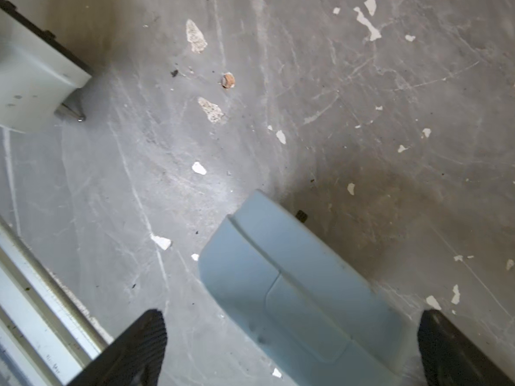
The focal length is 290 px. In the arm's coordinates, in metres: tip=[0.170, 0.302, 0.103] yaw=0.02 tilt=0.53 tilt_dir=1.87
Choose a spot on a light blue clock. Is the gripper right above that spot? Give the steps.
Light blue clock: at (266, 256)
Spot straight below the gripper: (310, 249)
Error right in the picture ≈ -0.008 m
Error up in the picture ≈ 0.019 m (measured in the arm's xy plane; from this camera angle, the point appears below the landing spot)
Picture right, in the arm's axes = (cos(yaw), sin(yaw)) = (cos(0.02), sin(0.02)) = (1.000, 0.020)
Picture up, in the arm's axes = (-sin(yaw), cos(yaw)) = (-0.020, 1.000)
Move = error right × picture right + error up × picture up = -0.008 × (1.000, 0.020) + 0.019 × (-0.020, 1.000) = (-0.008, 0.019) m
New position = tip + move = (0.170, 0.302) + (-0.008, 0.019) = (0.162, 0.321) m
Distance to move = √((-0.008)² + 0.019²) = 0.021 m
Lined up (within 0.02 m)? 0.021 ≥ 0.02, so no
